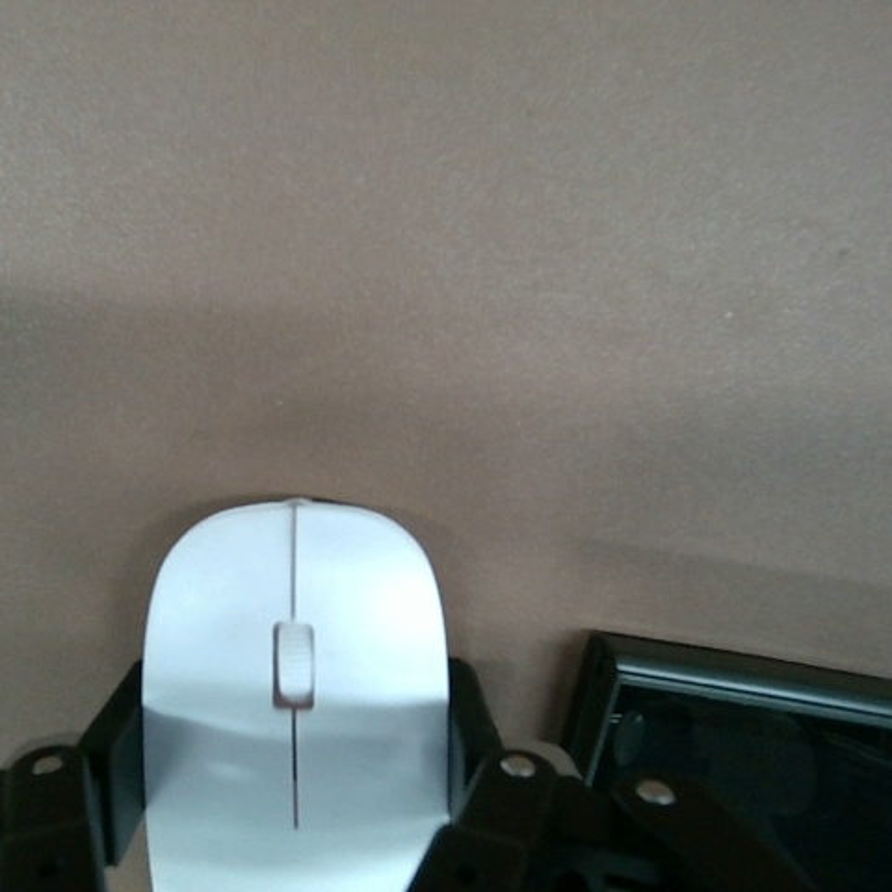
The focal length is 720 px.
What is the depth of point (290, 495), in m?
0.14
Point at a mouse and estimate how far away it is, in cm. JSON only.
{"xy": [294, 688], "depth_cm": 13.1}
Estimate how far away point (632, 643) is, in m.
0.14
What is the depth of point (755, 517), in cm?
14.4
